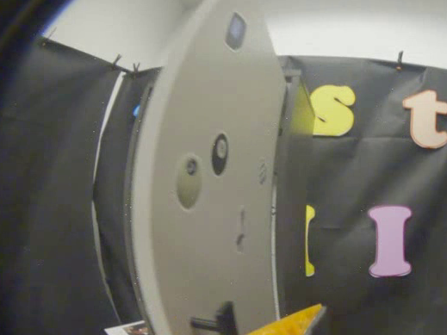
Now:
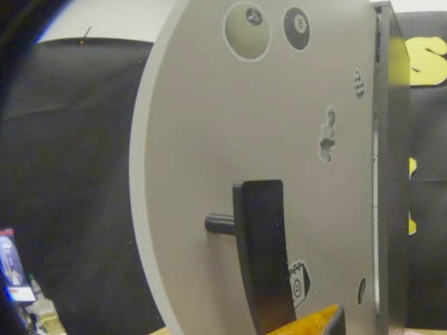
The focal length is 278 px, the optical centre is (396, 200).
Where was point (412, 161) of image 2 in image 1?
[311, 209]
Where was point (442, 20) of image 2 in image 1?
[354, 68]
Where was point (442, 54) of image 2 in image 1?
[348, 105]
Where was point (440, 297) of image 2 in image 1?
[338, 331]
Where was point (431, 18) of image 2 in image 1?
[345, 65]
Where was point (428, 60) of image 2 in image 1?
[334, 110]
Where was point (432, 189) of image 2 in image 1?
[329, 236]
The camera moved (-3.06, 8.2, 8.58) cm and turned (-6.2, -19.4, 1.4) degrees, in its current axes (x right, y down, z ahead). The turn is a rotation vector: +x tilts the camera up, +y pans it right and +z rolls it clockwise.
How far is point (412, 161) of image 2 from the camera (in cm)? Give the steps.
In image 1: (311, 209)
Lens distortion: too large to triangulate
Depth by eye ≈ 92.2 cm
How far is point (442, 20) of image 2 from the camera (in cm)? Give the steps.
In image 1: (354, 68)
Lens distortion: too large to triangulate
Depth by eye ≈ 84.2 cm
